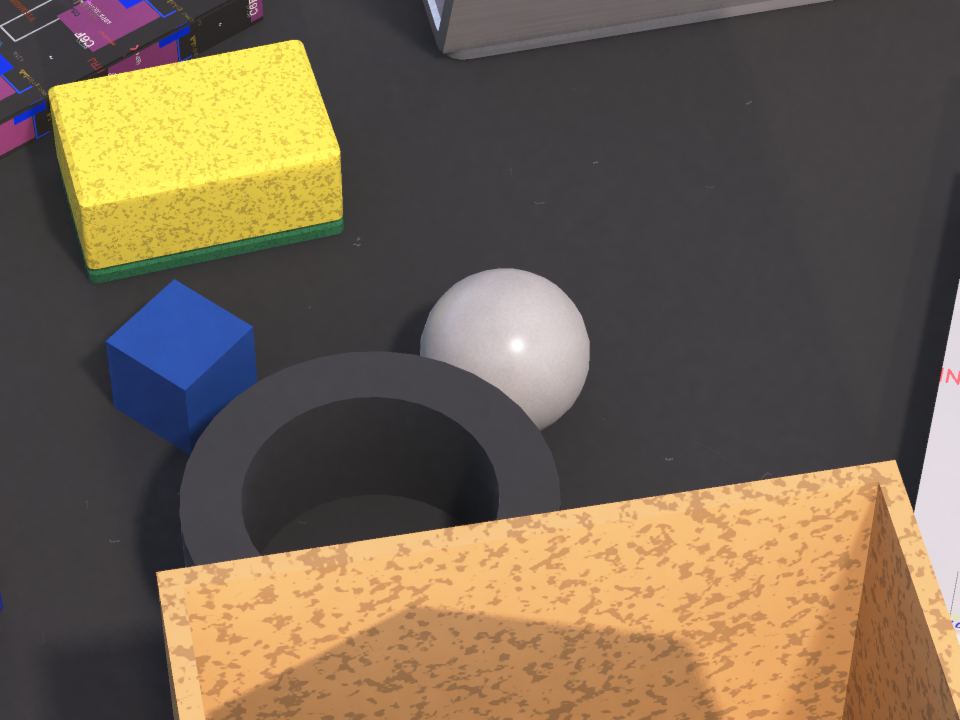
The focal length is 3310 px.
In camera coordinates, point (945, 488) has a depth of 100.5 centimetres.
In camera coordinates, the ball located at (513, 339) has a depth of 100.9 centimetres.
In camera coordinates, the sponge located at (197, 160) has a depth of 107.0 centimetres.
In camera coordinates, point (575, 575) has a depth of 89.1 centimetres.
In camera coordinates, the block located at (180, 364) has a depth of 102.5 centimetres.
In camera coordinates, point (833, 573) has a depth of 91.4 centimetres.
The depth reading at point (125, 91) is 109.0 centimetres.
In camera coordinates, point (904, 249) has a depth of 110.0 centimetres.
